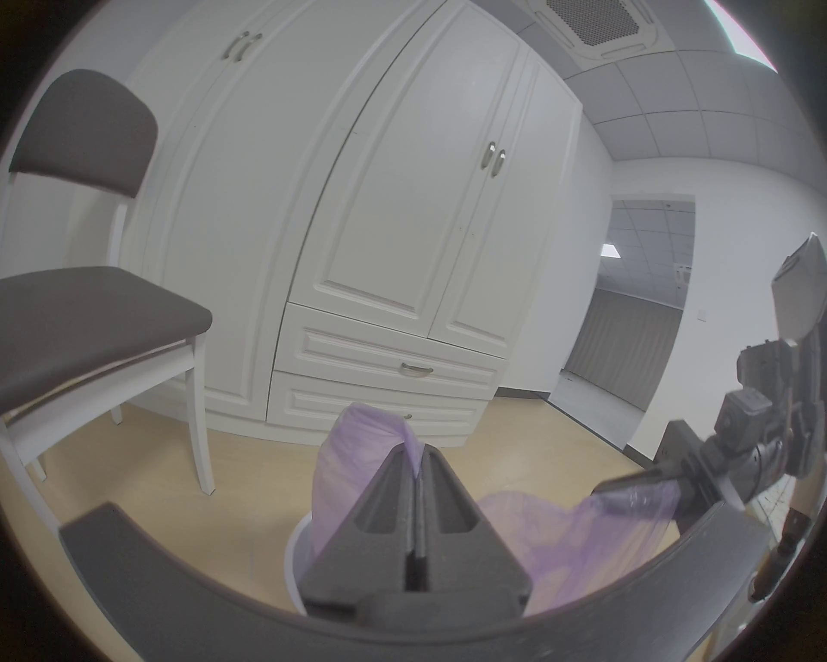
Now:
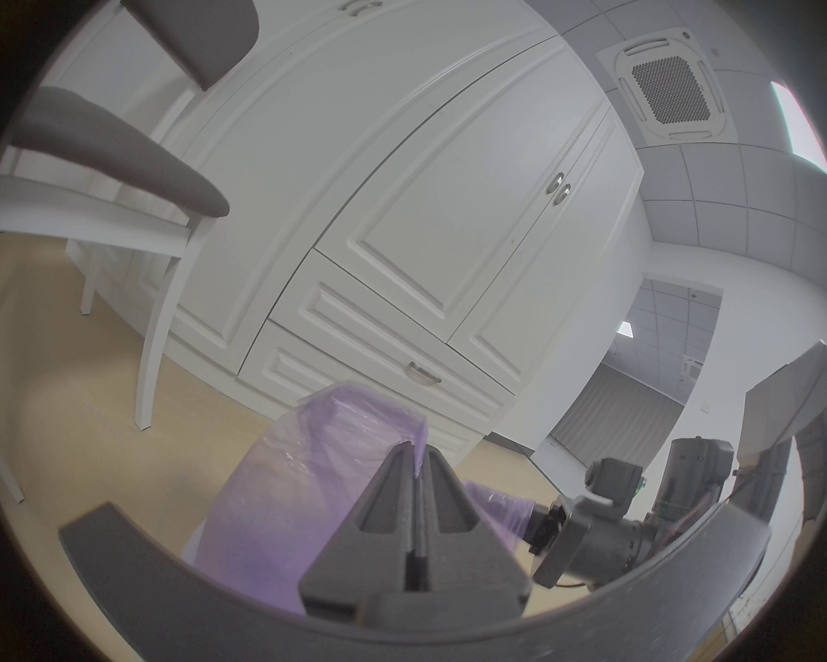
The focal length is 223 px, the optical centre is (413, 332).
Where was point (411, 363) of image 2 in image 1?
[402, 365]
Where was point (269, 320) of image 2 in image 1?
[275, 370]
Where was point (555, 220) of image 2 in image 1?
[498, 191]
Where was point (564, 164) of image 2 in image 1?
[494, 131]
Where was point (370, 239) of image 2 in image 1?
[331, 277]
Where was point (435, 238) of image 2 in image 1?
[387, 253]
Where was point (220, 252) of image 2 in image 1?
[213, 332]
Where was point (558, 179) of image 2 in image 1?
[491, 147]
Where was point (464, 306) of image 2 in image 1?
[433, 301]
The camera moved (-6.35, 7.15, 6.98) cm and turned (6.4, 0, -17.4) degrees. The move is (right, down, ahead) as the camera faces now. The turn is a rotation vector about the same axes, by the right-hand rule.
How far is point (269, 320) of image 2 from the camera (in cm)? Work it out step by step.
Same point in image 1: (275, 370)
Lens distortion: too large to triangulate
Depth by eye ≈ 44.2 cm
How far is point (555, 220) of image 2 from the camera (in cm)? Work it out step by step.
Same point in image 1: (498, 191)
Lens distortion: too large to triangulate
Depth by eye ≈ 57.6 cm
